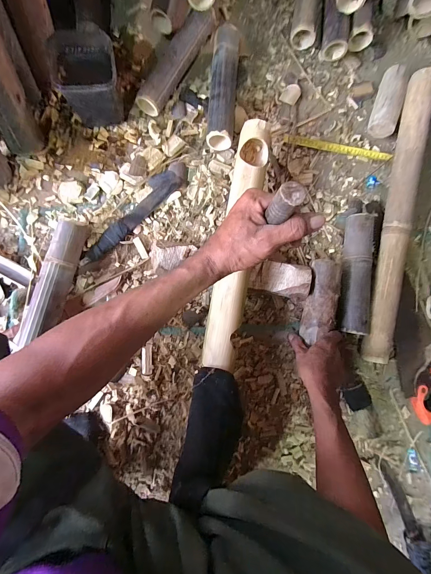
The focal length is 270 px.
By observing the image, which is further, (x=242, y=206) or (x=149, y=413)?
(x=149, y=413)

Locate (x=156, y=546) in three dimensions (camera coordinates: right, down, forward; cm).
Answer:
(-6.2, 27.1, 28.5)

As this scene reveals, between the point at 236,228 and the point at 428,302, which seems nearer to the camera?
the point at 236,228

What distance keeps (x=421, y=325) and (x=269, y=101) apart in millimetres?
631

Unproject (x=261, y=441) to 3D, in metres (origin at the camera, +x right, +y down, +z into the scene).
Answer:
(0.097, 0.329, 0.584)

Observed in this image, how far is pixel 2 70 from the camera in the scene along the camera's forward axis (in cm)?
44.1

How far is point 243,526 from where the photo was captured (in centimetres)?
24.0

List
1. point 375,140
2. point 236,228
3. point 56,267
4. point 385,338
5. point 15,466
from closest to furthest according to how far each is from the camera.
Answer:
point 15,466, point 236,228, point 56,267, point 385,338, point 375,140

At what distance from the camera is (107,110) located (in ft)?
1.774

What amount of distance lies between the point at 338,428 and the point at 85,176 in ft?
2.252

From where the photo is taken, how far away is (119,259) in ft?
1.920

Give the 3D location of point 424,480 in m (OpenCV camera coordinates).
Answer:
(0.462, 0.429, 0.604)

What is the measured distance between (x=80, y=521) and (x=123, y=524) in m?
0.051

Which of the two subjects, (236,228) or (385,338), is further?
(385,338)

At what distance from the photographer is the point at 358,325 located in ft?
1.885

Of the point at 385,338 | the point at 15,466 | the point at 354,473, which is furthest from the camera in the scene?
the point at 385,338

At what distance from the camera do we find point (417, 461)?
60.8cm

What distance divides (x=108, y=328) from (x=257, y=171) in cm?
41.7

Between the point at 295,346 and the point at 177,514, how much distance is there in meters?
0.353

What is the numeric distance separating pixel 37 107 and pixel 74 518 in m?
0.731

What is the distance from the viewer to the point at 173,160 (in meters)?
0.610

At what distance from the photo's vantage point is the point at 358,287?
0.582 meters

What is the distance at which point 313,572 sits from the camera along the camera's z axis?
0.171 metres
